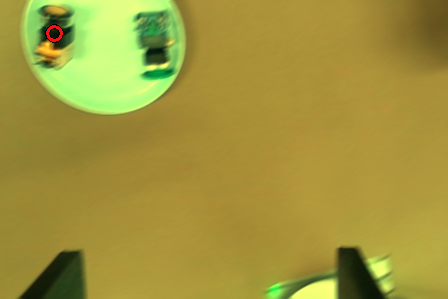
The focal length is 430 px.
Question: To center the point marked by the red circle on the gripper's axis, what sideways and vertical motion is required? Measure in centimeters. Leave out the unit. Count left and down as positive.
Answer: (+19.7, -10.3)

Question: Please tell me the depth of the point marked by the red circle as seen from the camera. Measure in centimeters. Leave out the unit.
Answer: 47.6

